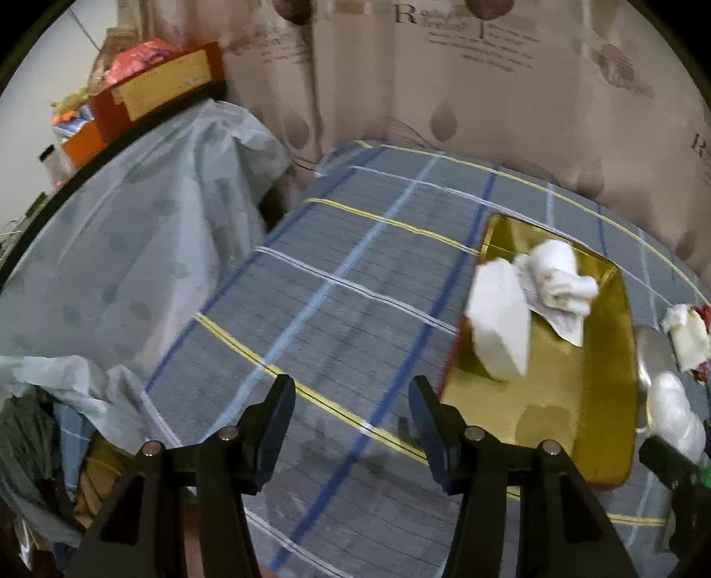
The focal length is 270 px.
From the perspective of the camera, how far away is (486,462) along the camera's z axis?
6.0 cm

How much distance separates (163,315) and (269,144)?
527mm

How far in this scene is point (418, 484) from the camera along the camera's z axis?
0.16 m

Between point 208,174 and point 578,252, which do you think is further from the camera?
point 208,174

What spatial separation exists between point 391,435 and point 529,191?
41.0 cm

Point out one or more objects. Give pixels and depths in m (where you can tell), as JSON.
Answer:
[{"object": "bag", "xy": [673, 409]}, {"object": "tray", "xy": [533, 405], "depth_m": 0.177}, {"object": "pale plastic cover", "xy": [133, 245], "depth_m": 0.464}]

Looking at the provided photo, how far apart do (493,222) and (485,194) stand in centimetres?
13.0

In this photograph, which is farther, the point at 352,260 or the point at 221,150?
the point at 221,150

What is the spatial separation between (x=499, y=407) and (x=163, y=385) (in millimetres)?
307

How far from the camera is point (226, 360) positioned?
0.23m

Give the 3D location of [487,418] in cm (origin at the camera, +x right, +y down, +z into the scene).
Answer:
(10.6, 8.6, 17.9)

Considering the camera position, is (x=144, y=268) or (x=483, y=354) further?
(x=144, y=268)

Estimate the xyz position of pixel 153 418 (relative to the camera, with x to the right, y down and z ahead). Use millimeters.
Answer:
(-191, 109, 197)

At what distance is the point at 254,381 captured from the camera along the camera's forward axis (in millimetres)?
215

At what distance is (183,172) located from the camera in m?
0.50

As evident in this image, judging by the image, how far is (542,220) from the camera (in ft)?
0.99

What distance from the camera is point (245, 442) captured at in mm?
72

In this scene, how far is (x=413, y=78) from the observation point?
34.2 cm
